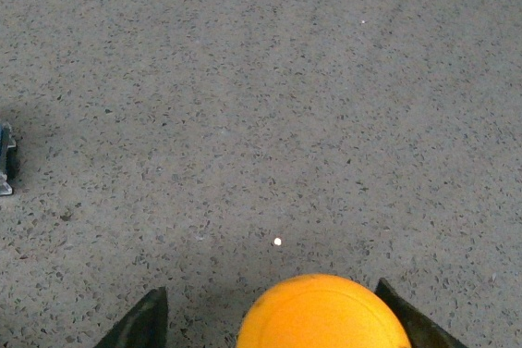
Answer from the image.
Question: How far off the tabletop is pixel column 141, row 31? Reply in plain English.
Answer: Pixel column 141, row 31 is 0cm above the tabletop.

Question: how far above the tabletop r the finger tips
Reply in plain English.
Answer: The tool tip's height over the tabletop is 6cm.

